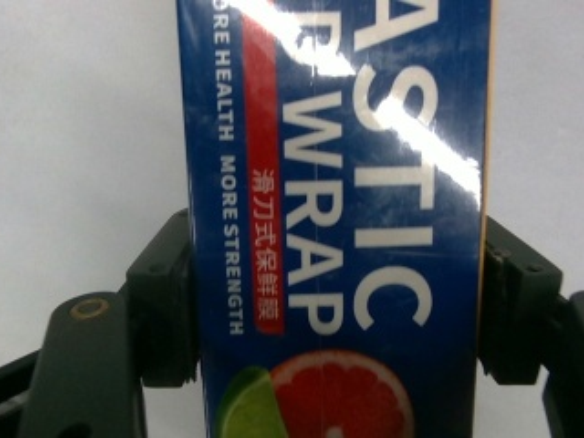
| pixel of the box | column 338, row 219 |
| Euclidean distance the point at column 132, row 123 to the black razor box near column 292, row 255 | Not in this picture |
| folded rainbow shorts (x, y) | Can't see any folded rainbow shorts |
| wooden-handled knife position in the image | Not in frame |
